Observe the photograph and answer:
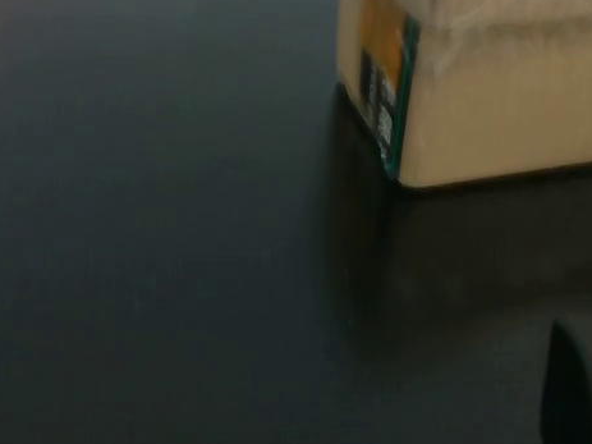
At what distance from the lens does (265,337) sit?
27.7 centimetres

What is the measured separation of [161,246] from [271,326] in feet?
0.20

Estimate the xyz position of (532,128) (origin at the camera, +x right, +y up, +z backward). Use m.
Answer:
(0.102, 0.040, -0.334)

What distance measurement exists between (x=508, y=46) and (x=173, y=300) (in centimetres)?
16.0

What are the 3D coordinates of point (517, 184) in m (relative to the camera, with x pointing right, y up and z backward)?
(0.102, 0.017, -0.354)

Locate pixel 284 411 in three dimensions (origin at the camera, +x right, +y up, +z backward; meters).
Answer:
(-0.004, -0.062, -0.254)

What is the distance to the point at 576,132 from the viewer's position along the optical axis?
0.34 metres

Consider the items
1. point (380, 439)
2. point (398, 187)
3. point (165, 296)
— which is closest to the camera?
point (380, 439)

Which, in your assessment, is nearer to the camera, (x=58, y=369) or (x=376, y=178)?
(x=58, y=369)

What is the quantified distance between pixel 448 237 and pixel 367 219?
0.04m

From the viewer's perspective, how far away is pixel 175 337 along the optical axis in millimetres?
276

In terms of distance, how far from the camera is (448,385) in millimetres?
265

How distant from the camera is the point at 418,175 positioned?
33.3 cm

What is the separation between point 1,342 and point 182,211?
9.0 cm

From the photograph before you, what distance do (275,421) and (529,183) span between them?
0.17 m

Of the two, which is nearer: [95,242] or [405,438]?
[405,438]

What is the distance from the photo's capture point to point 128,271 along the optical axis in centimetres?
29.8

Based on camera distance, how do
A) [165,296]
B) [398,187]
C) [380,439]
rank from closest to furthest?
[380,439] → [165,296] → [398,187]

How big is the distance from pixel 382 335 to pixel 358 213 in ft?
0.23

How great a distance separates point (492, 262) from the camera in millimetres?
313

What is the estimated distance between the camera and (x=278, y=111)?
1.280 ft

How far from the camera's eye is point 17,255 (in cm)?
30.2

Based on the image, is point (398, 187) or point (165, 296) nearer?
point (165, 296)
